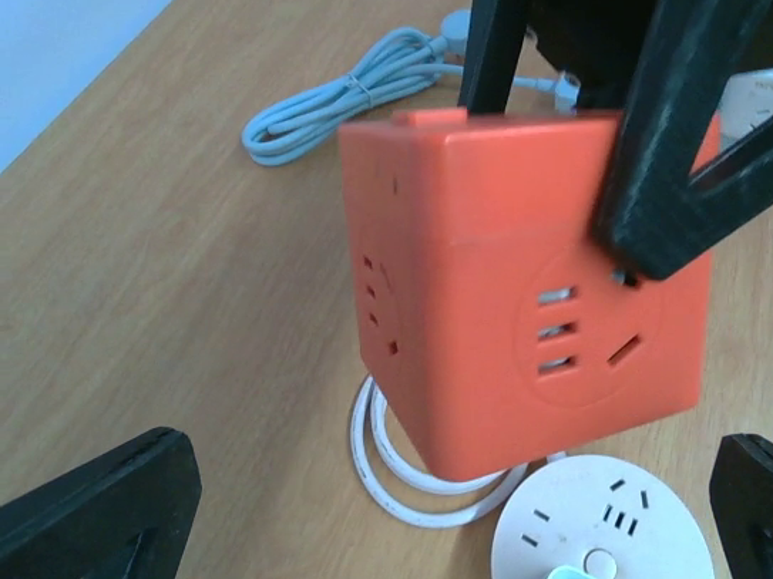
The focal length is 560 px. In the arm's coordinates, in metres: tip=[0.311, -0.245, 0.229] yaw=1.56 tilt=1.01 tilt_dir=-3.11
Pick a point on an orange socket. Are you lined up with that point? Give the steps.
Orange socket: at (507, 347)
Spot straight below the gripper: (454, 461)
Gap right in the image: about 0.010 m
Gap up in the image: about 0.015 m
Image right, in the arm's axes = (cos(yaw), sin(yaw)) = (cos(1.56), sin(1.56)) = (0.011, 1.000)
Image up, in the arm's axes = (-sin(yaw), cos(yaw)) = (-1.000, 0.011)
Move = gap right * image right + gap up * image up = 0.010 * (0.011, 1.000) + 0.015 * (-1.000, 0.011) = (-0.015, 0.010) m
Target = tip + move = (0.311, -0.245) + (-0.015, 0.010) = (0.296, -0.235) m
Length of the move = sqrt((-0.015)^2 + 0.010^2) = 0.018 m
Lined up (within 0.02 m)? 0.018 < 0.02, so yes
